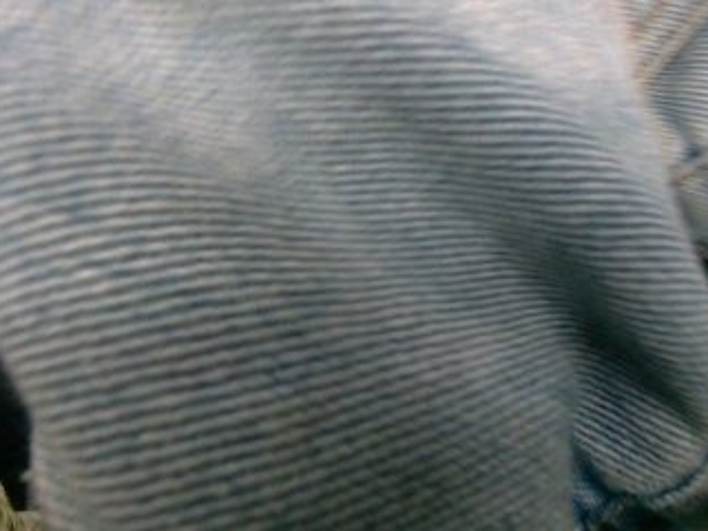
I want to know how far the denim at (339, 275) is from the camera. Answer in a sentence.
From where the picture was taken, the denim at (339, 275) is about 0.057 meters away.
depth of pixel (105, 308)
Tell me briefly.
The picture puts pixel (105, 308) at a depth of 0.050 meters.
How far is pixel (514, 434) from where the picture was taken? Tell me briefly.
The depth of pixel (514, 434) is 0.061 meters.
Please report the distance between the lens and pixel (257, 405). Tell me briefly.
The range from the camera to pixel (257, 405) is 0.052 meters.
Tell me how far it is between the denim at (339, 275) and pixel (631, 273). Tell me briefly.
The denim at (339, 275) and pixel (631, 273) are 0.040 meters apart.
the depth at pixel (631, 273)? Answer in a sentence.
In this image, the depth of pixel (631, 273) is roughly 0.063 meters.
